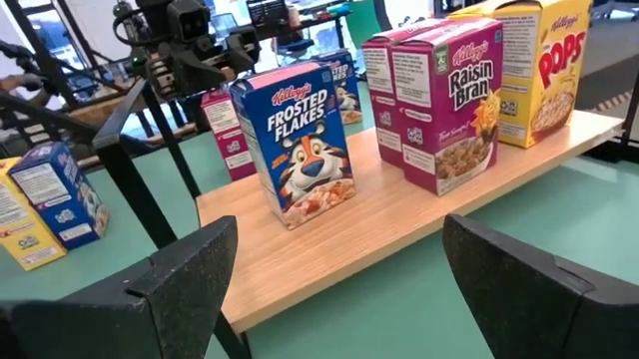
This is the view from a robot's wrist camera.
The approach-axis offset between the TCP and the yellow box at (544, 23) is 17.2 centimetres.
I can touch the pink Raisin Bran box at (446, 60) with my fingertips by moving 7.5 centimetres to the right, 5.5 centimetres up and 13.5 centimetres forward.
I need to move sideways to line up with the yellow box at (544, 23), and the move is 15.8 centimetres to the right.
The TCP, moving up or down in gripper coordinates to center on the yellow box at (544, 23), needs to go 8.2 centimetres up.
